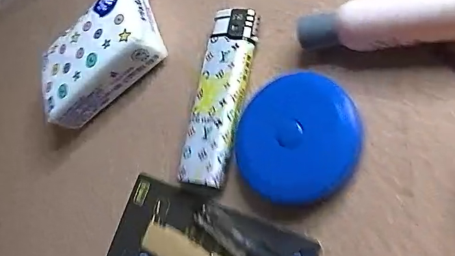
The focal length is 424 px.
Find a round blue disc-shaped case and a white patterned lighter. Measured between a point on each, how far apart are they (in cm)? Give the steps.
Round blue disc-shaped case: at (299, 138), depth: about 15.1 cm
White patterned lighter: at (216, 103), depth: about 17.9 cm
Difference in the image plane: about 3.4 cm
Depth difference = 17.9 - 15.1 = 2.8 cm
Distance = sqrt(difference in the image plane^2 + depth difference^2) = sqrt(3.4^2 + 2.8^2) = 4.4 cm
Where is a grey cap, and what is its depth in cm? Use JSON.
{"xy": [318, 31], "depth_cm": 15.6}
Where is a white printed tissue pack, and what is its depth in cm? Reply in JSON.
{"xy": [99, 53], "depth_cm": 20.6}
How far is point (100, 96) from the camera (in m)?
0.222
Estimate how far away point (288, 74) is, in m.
0.160
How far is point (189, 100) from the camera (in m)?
0.201
